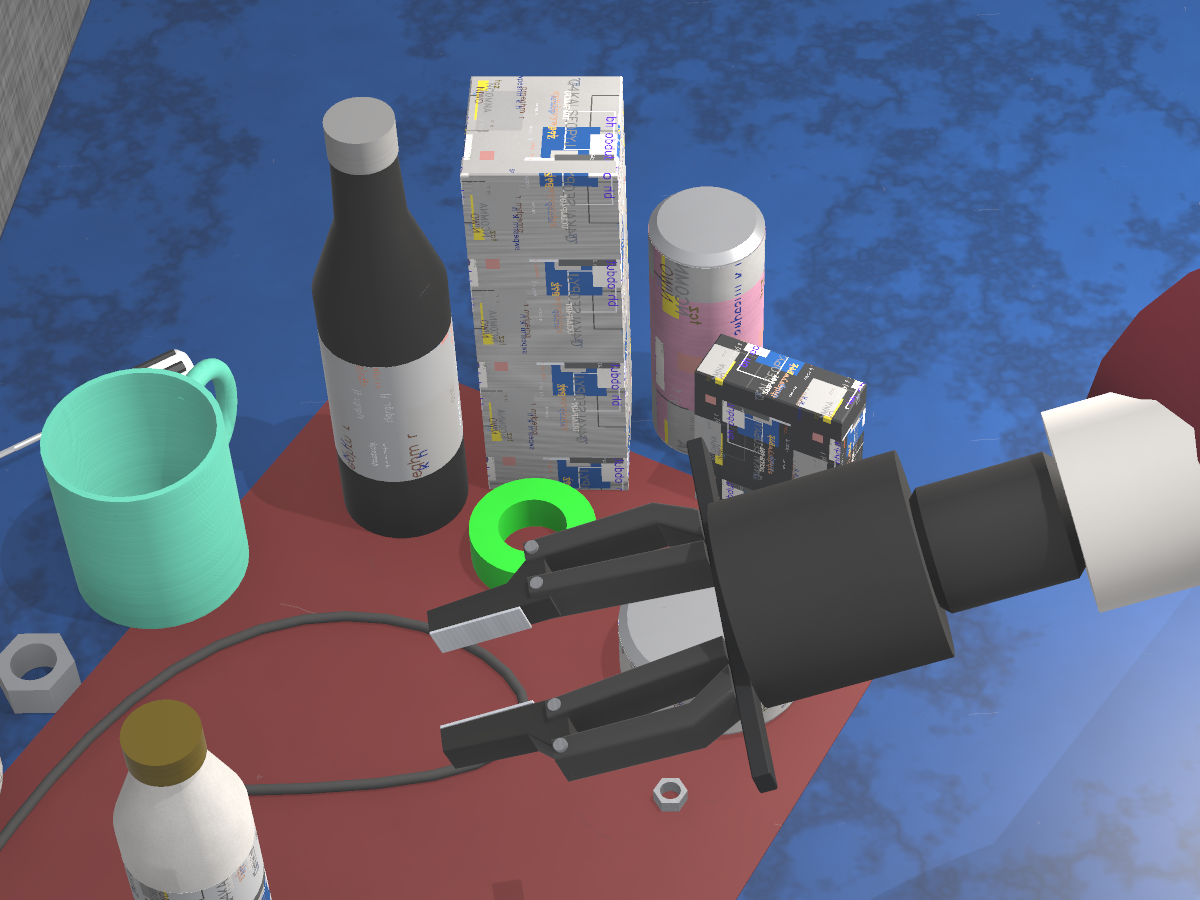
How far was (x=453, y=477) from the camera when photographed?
1.221m

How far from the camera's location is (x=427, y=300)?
113.5 centimetres

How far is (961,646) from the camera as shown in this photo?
1.180 meters

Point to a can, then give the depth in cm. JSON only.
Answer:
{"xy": [699, 294], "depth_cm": 117.7}

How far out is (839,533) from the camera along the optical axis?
2.676 ft

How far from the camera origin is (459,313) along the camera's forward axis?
1.335 metres

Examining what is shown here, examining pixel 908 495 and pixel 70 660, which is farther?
pixel 70 660

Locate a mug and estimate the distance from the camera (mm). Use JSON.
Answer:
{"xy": [166, 530], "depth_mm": 1154}

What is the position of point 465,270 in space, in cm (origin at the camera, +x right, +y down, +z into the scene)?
(-7.0, -9.3, 135.6)

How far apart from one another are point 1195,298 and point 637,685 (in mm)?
213

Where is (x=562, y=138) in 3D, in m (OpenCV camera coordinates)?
(-0.016, -0.133, 1.117)

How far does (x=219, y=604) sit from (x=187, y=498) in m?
0.077

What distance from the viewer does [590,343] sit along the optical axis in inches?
46.27

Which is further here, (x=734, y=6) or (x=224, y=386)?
(x=734, y=6)

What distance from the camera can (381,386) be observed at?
1.156 metres

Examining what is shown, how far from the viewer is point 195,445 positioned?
121.6 cm

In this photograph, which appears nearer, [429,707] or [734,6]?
[429,707]

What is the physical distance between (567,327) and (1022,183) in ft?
1.104

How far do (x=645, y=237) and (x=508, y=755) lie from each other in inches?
22.12
